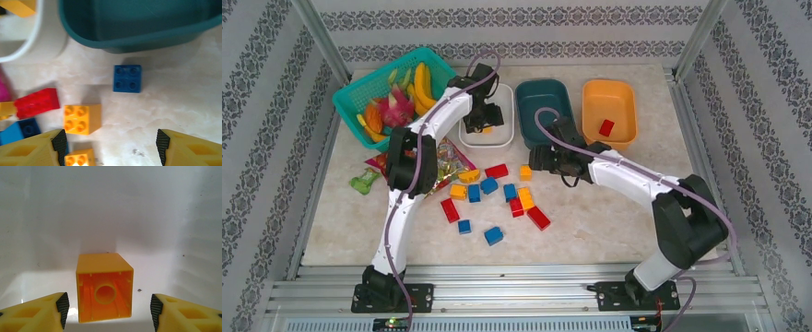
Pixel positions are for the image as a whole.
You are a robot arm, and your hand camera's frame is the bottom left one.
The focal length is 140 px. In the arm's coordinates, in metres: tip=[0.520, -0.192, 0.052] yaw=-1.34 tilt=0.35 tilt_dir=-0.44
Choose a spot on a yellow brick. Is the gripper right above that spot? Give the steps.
Yellow brick: at (104, 287)
Where the gripper would land: (109, 299)
Error right in the picture ≈ -0.006 m
Error up in the picture ≈ 0.015 m
Picture right, in the arm's axes = (cos(yaw), sin(yaw)) = (cos(-1.34), sin(-1.34)) = (0.229, -0.973)
Picture up, in the arm's axes = (-sin(yaw), cos(yaw)) = (0.973, 0.229)
Move = error right × picture right + error up × picture up = -0.006 × (0.229, -0.973) + 0.015 × (0.973, 0.229) = (0.013, 0.009) m
Target = tip + move = (0.520, -0.192) + (0.013, 0.009) = (0.533, -0.183) m
Length of the move = √(0.013² + 0.009²) = 0.016 m
Lined up (within 0.02 m)? 0.016 < 0.02, so yes
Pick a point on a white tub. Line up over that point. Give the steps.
White tub: at (104, 207)
Where the gripper would land: (109, 299)
Error right in the picture ≈ 0.001 m
Error up in the picture ≈ 0.064 m
Picture right, in the arm's axes = (cos(yaw), sin(yaw)) = (cos(-1.34), sin(-1.34)) = (0.229, -0.973)
Picture up, in the arm's axes = (-sin(yaw), cos(yaw)) = (0.973, 0.229)
Move = error right × picture right + error up × picture up = 0.001 × (0.229, -0.973) + 0.064 × (0.973, 0.229) = (0.063, 0.014) m
Target = tip + move = (0.520, -0.192) + (0.063, 0.014) = (0.583, -0.178) m
Length of the move = √(0.063² + 0.014²) = 0.065 m
Lined up already (within 0.02 m)? 0.065 ≥ 0.02, so no
